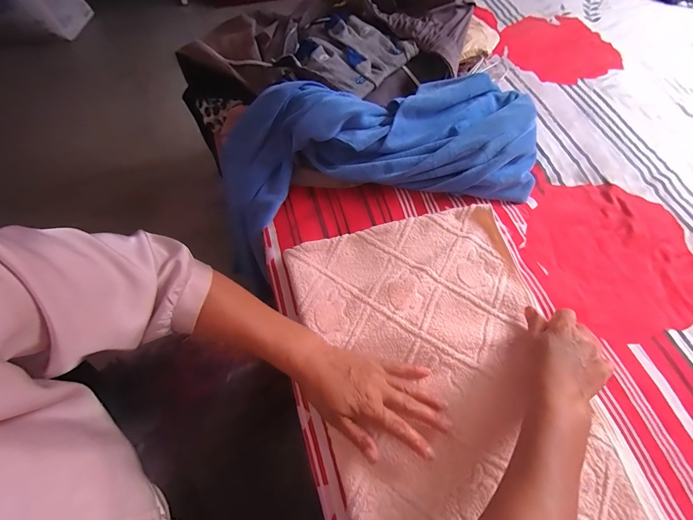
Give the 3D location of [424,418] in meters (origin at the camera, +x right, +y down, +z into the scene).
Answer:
(0.088, 0.178, 0.364)

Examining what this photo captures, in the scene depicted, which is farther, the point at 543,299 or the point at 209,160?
the point at 209,160

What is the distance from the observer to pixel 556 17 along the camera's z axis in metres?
0.791

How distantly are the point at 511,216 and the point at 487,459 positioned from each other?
355 millimetres

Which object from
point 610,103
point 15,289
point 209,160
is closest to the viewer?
point 15,289

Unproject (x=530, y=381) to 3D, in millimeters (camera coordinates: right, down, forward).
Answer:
(201, 133, 352)

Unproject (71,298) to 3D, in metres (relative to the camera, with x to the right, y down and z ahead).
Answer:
(-0.208, 0.029, 0.244)

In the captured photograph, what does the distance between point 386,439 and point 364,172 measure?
37.8 centimetres

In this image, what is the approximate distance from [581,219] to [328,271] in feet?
1.378

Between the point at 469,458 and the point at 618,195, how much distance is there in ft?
1.635

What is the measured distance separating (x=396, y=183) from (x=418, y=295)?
0.625ft

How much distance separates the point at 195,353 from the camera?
0.435 m

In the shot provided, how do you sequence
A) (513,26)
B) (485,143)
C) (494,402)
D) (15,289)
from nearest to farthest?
(15,289)
(494,402)
(485,143)
(513,26)

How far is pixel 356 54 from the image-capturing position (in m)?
0.583

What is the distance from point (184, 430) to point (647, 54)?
117.9 centimetres

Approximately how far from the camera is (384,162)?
1.664 feet

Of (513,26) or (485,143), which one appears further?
(513,26)

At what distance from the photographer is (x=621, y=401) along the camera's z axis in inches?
15.77

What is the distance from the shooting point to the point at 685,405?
39.7 centimetres

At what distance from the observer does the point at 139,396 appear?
402 millimetres

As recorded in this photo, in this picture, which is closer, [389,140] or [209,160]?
[389,140]

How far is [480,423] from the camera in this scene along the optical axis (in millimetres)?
375

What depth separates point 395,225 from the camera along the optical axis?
48.8 centimetres
